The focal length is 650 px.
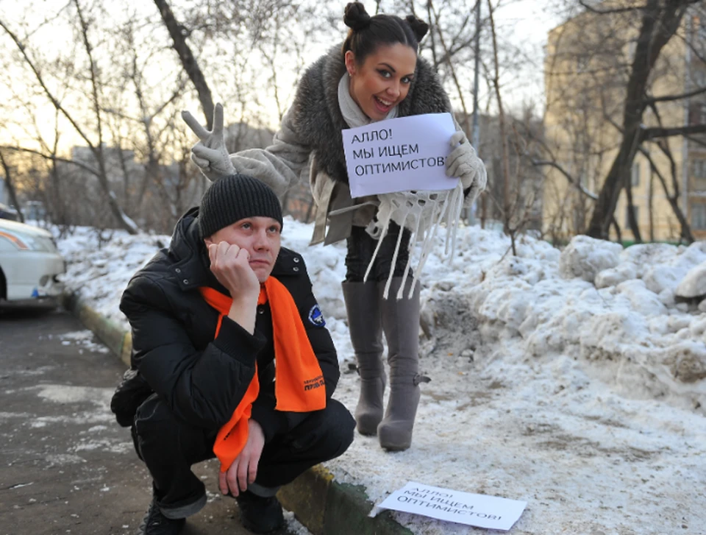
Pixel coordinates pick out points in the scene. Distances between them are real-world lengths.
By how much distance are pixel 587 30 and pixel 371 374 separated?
11.0 m

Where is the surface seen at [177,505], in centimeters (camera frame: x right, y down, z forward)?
(-55, 75, 205)

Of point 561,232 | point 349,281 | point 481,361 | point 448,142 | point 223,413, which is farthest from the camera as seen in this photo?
point 561,232

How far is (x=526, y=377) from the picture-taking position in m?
3.54

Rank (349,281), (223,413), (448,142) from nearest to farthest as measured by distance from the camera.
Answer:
(223,413)
(448,142)
(349,281)

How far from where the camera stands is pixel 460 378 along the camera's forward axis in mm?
3826

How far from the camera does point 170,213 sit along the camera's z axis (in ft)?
33.3

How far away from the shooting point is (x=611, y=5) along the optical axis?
32.1 feet

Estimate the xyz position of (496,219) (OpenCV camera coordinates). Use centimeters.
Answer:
(220, -74, 998)

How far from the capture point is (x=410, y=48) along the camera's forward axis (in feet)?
8.05

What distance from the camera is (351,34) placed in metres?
2.52

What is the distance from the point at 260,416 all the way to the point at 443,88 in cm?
148

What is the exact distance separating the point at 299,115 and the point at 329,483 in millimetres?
1442

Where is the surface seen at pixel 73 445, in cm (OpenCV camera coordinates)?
(-133, 84, 307)

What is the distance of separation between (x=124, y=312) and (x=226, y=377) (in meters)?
0.41

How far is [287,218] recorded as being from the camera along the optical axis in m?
8.48

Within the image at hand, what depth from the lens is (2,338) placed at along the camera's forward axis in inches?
235

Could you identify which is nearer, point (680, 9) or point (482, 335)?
point (482, 335)

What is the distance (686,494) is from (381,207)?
1464 mm

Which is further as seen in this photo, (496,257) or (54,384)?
(496,257)

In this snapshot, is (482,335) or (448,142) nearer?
(448,142)

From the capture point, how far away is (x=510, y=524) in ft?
5.82

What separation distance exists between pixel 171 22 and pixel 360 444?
7.11 metres
